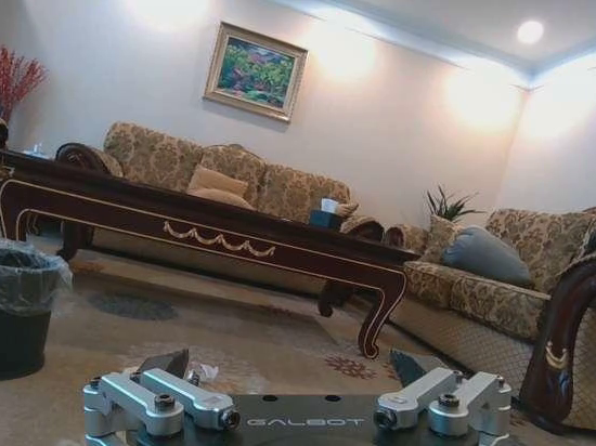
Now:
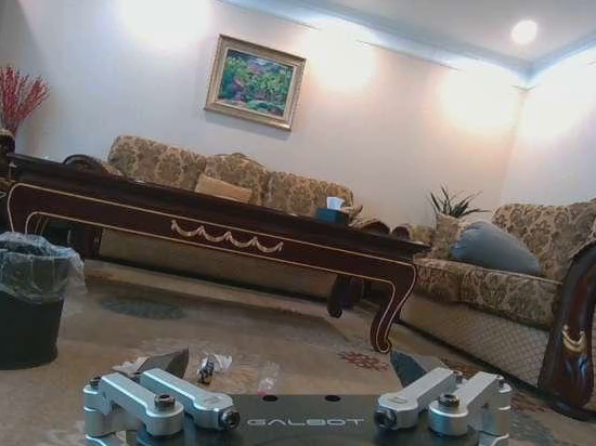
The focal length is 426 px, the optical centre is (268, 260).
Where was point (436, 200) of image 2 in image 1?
[432, 199]
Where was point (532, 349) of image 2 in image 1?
[516, 361]
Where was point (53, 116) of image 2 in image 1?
[49, 99]
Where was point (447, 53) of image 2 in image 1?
[450, 49]
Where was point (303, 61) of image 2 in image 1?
[305, 52]
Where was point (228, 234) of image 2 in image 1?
[220, 237]
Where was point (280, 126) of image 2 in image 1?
[279, 118]
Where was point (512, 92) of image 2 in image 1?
[513, 92]
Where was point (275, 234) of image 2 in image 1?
[268, 238]
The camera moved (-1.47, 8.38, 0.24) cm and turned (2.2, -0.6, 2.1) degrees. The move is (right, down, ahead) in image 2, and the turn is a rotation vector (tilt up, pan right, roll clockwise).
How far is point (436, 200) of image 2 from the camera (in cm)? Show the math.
In image 1: (432, 199)
Lens distortion: small
With the camera's turn undone = (432, 199) rotated by (-2.2, 0.6, -2.1) degrees = (434, 209)
Disparity in y = 209 − 200 = 9 px, too small to triangulate
Depth by eye ≈ 404.6 cm
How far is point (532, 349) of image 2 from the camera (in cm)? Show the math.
In image 1: (516, 361)
Lens distortion: small
With the camera's turn undone = (516, 361) rotated by (-2.2, 0.6, -2.1) degrees = (528, 370)
Disparity in y = 370 − 349 = 21 px
Pixels from centre = 370 − 260 = 110 px
Depth = (focal length × move down − pixels from centre × move ahead) / disparity = (426 × 8.38 − 110 × 0.24) / 21 = (3569.88 − 26.4) / 21 = 3543.48 / 21 = 168.7 cm
